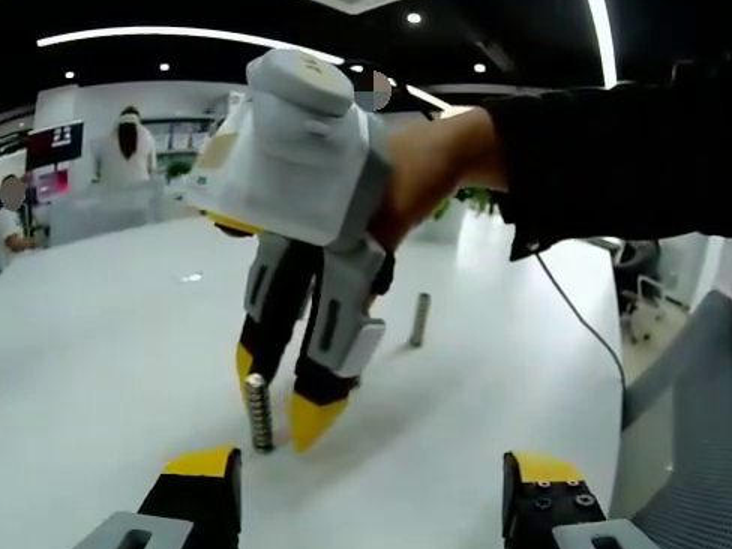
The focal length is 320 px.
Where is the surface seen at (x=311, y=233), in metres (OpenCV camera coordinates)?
(-0.022, -0.017, 0.126)

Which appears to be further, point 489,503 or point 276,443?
point 276,443

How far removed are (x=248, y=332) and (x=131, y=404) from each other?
13.2 cm

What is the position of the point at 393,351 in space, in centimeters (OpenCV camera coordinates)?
(2.8, 7.9, 31.6)

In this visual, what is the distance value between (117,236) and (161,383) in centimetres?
81.0

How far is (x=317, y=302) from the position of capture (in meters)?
0.161

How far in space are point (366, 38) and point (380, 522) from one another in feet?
15.354

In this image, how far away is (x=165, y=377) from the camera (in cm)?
23.1

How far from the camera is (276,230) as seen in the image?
0.121 metres

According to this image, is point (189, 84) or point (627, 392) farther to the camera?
point (189, 84)

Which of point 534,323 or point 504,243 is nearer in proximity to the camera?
point 534,323

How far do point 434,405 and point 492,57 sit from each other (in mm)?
4676

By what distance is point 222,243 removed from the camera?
68.3 centimetres

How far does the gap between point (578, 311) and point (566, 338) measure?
14.7cm

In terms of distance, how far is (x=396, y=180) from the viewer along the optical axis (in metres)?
0.155

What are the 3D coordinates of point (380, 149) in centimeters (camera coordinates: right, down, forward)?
(0.6, -5.8, 13.8)

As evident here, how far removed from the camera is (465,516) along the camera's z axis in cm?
13.9

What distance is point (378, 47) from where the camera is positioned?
11.946 ft

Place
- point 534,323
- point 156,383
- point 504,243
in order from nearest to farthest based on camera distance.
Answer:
point 156,383, point 534,323, point 504,243

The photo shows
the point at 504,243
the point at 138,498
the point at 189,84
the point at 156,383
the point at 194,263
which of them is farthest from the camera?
the point at 189,84

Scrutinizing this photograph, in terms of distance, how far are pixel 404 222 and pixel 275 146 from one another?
0.256 ft

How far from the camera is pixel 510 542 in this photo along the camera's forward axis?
59mm

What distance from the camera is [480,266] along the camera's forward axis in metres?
0.678
